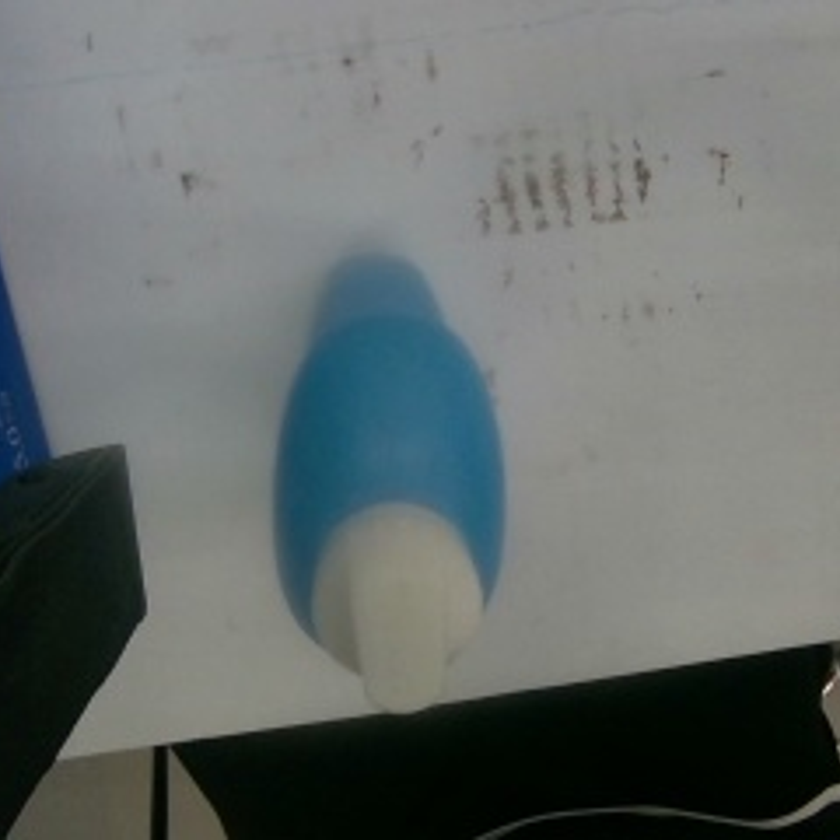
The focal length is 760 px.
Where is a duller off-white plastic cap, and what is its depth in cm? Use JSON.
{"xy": [397, 603], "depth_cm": 14.0}
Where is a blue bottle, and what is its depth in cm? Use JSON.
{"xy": [390, 449], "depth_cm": 16.0}
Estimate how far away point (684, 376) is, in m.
0.34
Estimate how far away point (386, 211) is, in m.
0.30
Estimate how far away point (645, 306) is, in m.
0.33
